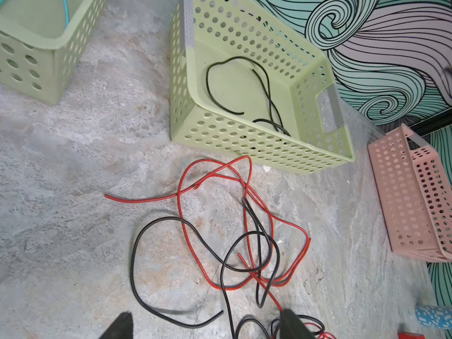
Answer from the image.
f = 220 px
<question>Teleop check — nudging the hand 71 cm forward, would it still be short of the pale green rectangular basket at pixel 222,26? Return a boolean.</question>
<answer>false</answer>
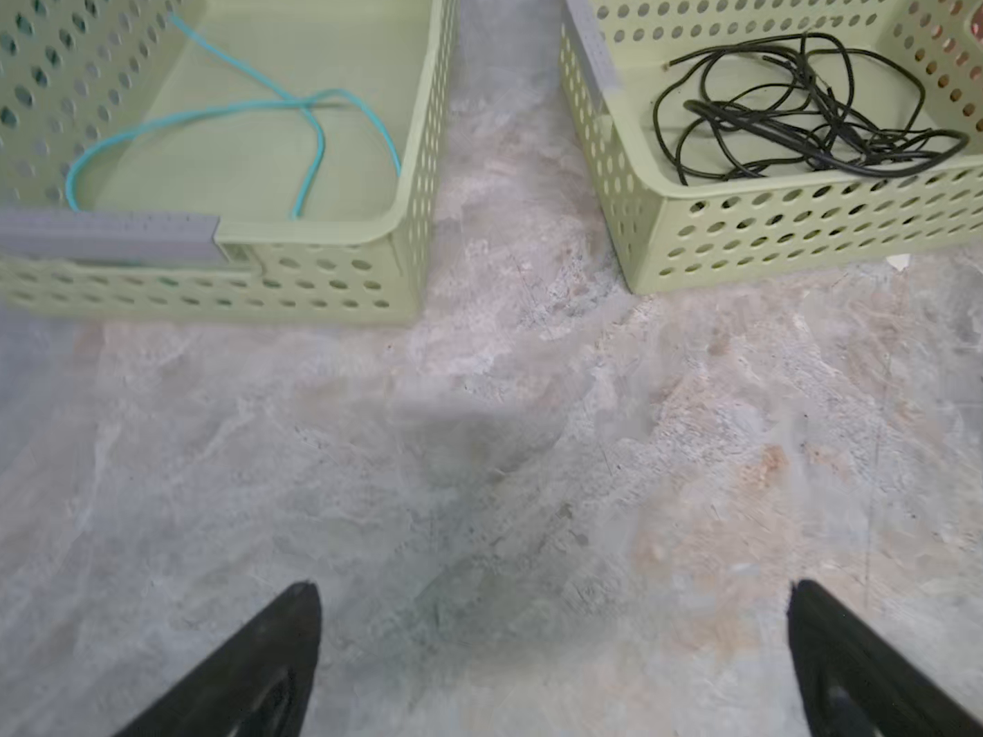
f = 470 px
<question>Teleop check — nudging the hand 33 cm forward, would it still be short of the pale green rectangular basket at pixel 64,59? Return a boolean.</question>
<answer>false</answer>
